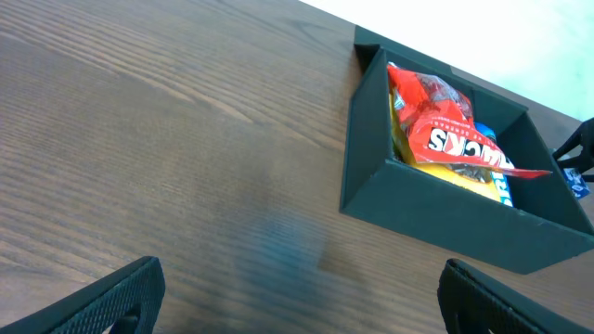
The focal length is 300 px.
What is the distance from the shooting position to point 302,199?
0.27 m

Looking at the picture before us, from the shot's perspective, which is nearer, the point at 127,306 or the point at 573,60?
the point at 127,306

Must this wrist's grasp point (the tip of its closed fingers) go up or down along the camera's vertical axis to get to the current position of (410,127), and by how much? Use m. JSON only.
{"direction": "up", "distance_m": 0.069}

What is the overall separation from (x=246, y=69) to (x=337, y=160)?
155 mm

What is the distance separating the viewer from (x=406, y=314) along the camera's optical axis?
0.760 feet

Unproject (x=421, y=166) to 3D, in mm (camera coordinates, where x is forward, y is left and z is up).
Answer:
(270, -110, 1)

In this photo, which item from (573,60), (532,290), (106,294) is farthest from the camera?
(573,60)

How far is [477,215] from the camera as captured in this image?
0.784ft

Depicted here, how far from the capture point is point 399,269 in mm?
255

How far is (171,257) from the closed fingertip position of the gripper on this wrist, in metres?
0.14

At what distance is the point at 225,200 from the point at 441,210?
6.82 inches

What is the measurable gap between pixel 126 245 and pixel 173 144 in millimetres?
93

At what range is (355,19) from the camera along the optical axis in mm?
562

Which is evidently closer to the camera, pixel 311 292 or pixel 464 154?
pixel 311 292

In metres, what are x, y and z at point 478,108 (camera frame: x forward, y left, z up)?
(0.364, -0.218, 0.073)

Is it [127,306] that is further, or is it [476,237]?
[476,237]

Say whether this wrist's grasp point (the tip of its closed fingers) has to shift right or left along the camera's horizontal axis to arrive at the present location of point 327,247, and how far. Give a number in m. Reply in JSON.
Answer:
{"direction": "right", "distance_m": 0.024}

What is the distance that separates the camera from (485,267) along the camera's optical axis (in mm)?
289

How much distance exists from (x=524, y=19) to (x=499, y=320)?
66.5cm

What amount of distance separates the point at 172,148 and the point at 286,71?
189mm

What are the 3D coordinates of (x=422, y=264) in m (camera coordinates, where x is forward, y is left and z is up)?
(0.266, -0.109, -0.086)

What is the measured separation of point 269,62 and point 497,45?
0.47 meters

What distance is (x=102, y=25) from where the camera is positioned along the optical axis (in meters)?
0.32

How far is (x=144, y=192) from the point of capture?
8.74 inches

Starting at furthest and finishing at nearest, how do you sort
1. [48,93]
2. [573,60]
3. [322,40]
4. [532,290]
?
1. [573,60]
2. [322,40]
3. [532,290]
4. [48,93]

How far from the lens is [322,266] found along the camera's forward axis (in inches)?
9.16

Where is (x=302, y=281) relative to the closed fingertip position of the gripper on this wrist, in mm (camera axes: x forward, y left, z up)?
(125, -3, -50)
